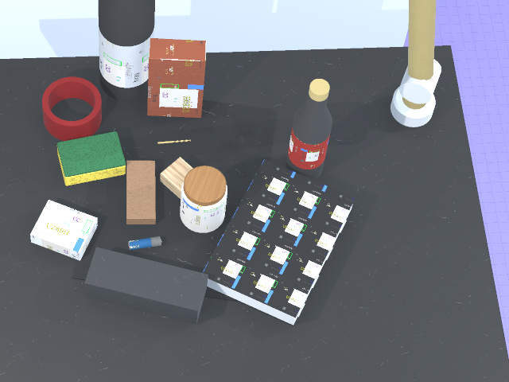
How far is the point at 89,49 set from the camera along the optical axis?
9.883ft

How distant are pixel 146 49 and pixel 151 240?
304mm

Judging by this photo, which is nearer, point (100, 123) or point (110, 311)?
point (110, 311)

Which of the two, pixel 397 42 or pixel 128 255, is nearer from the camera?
pixel 128 255

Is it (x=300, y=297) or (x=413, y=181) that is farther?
(x=413, y=181)

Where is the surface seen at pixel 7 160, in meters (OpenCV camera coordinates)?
(-0.396, -0.049, 2.477)

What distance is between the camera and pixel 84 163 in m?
2.442

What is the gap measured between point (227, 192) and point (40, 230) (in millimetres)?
307

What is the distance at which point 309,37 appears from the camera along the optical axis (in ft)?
9.985

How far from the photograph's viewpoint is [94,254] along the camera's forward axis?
2348mm

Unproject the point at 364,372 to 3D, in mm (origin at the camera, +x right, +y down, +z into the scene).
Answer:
(167, 275, 2336)

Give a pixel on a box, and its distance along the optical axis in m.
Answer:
(141,192), 2.438 m

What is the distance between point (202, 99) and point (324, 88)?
262 millimetres

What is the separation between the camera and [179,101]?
8.197ft

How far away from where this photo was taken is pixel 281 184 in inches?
96.48

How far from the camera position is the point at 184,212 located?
2402mm

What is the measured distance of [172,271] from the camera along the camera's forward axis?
234.3cm

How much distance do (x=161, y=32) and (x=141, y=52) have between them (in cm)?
55.0

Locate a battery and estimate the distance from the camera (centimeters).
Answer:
[145,243], 240.2 centimeters
